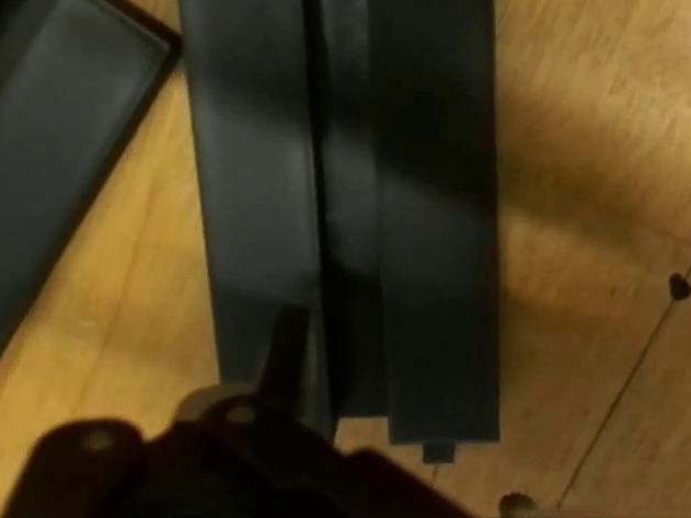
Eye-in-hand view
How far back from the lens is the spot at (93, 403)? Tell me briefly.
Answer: I'd say 20.9 cm.
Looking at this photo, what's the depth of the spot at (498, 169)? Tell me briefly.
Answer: Somewhere near 18.1 cm.
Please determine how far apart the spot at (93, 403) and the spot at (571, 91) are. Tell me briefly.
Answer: The distance is about 14.0 cm.
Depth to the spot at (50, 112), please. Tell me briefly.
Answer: The depth is 17.5 cm.
